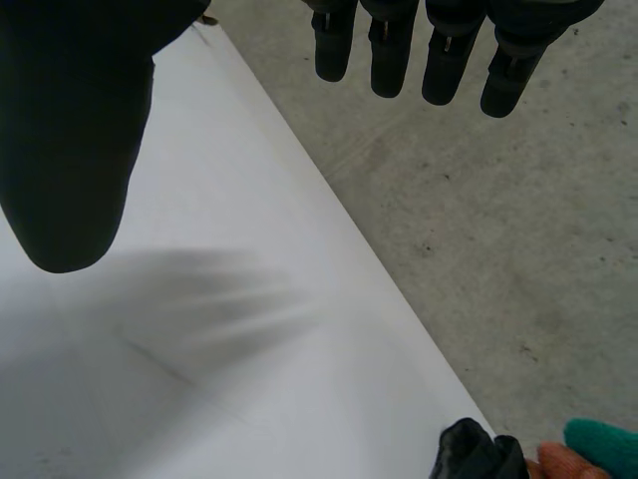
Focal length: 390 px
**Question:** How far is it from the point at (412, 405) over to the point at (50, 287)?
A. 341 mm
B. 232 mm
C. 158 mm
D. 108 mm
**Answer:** A

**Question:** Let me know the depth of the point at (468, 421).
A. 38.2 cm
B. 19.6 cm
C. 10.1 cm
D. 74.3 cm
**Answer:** A

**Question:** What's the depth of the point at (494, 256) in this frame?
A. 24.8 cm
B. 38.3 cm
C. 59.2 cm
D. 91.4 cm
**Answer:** C

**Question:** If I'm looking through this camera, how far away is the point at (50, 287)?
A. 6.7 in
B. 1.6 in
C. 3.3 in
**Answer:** A

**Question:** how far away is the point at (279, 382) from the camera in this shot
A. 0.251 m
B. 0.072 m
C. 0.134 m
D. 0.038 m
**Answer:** A

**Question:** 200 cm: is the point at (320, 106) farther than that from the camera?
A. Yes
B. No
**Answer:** B

